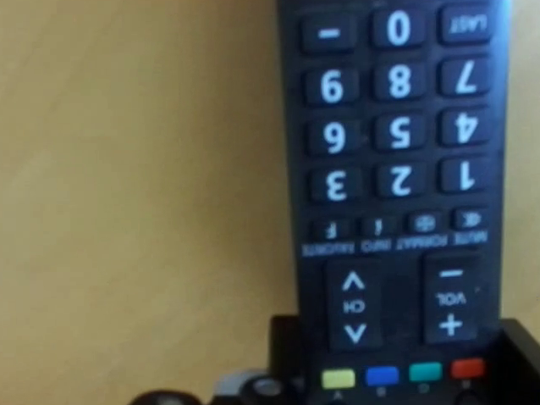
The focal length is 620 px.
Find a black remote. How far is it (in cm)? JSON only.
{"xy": [392, 49], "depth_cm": 13.2}
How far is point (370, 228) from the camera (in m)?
0.142
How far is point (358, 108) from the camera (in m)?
0.135
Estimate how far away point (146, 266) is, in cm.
18.2
